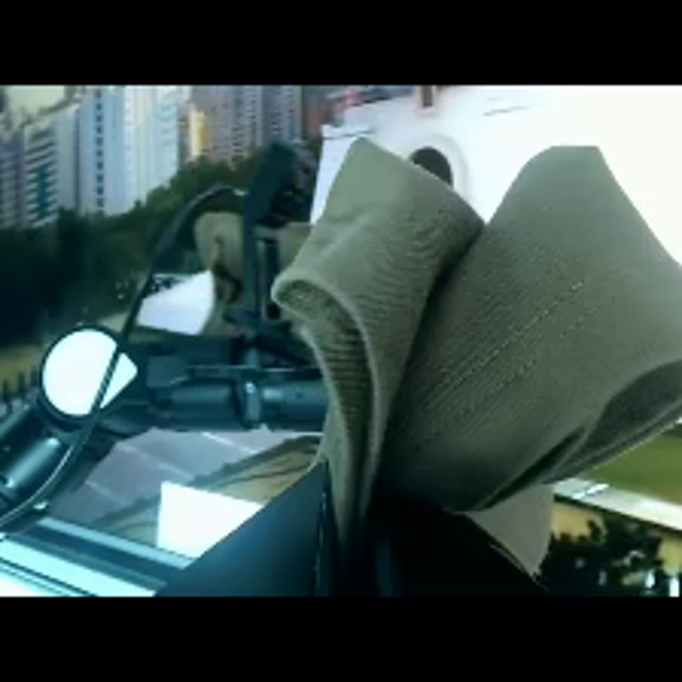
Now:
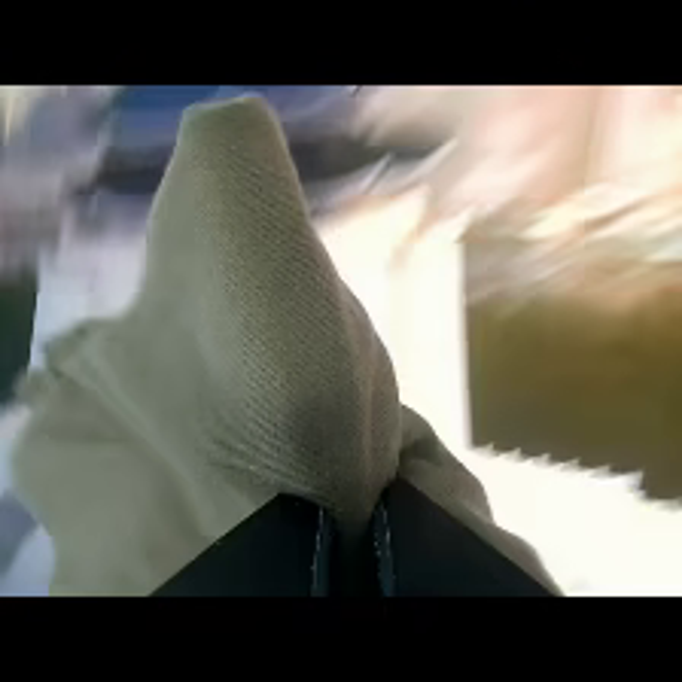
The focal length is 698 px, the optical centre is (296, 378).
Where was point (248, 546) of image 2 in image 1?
on the gripper
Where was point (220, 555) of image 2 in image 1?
on the gripper
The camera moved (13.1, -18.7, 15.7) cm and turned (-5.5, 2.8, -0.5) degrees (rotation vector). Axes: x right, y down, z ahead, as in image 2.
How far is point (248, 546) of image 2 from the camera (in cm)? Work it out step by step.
Match in image 1: it moves with the camera, so can't triangulate
Estimated depth ≈ 11.5 cm
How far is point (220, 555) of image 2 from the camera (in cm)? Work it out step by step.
Match in image 1: it moves with the camera, so can't triangulate
Estimated depth ≈ 11.0 cm
